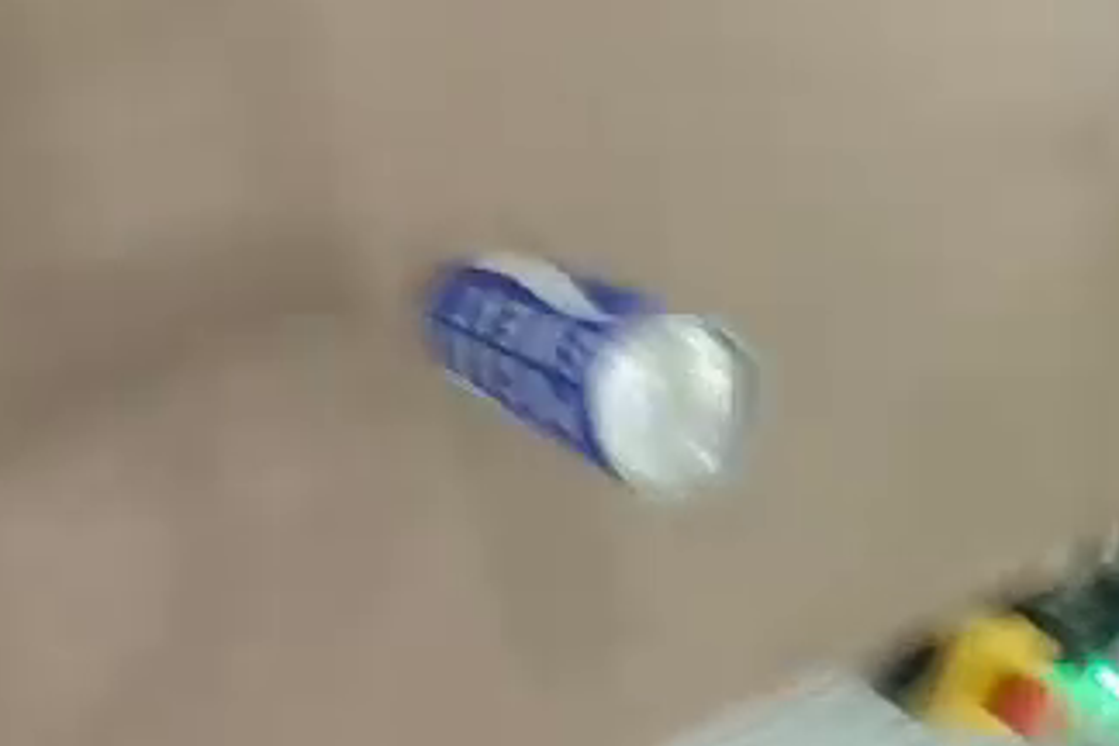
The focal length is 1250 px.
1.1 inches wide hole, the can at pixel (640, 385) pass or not no
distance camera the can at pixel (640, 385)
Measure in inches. 13.2
